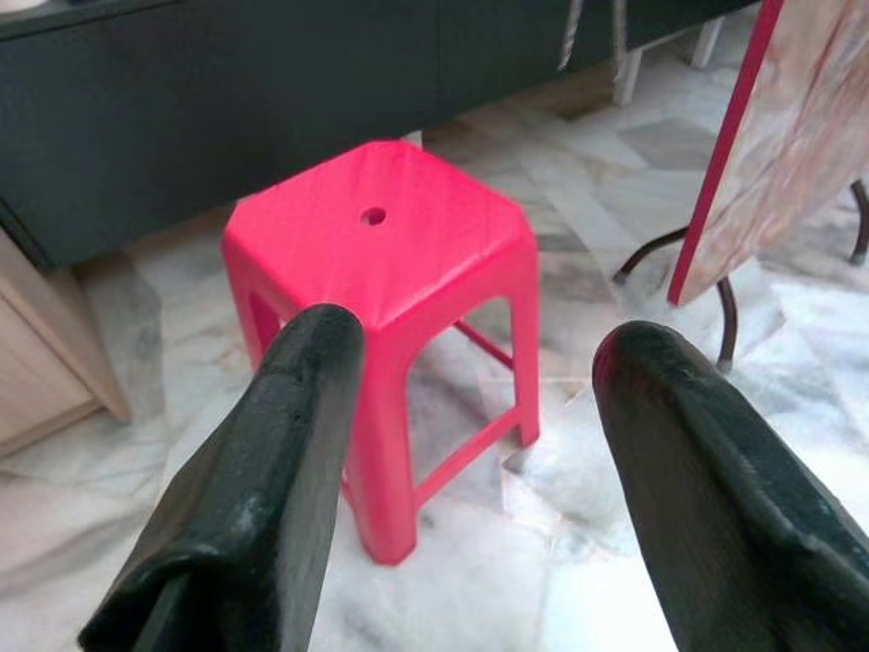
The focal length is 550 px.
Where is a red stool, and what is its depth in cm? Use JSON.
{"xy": [384, 234], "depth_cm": 59.9}
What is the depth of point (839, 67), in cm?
70.7
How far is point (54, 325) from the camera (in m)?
0.838
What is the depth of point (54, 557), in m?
0.839
